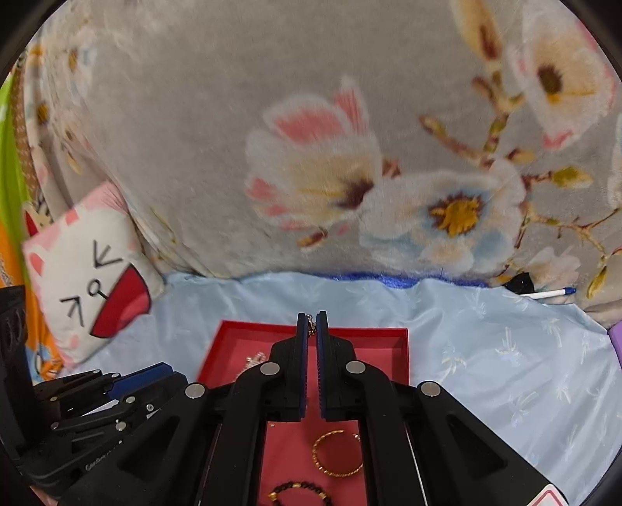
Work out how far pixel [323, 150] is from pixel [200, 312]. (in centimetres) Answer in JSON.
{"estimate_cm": 34.0}

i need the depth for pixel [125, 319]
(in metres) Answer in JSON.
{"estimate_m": 0.393}

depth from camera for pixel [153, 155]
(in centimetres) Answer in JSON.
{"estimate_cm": 27.4}

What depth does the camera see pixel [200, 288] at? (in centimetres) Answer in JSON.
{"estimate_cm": 45.4}

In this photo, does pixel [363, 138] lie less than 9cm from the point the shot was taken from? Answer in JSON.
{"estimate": false}

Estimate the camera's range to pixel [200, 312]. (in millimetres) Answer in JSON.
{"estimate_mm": 395}

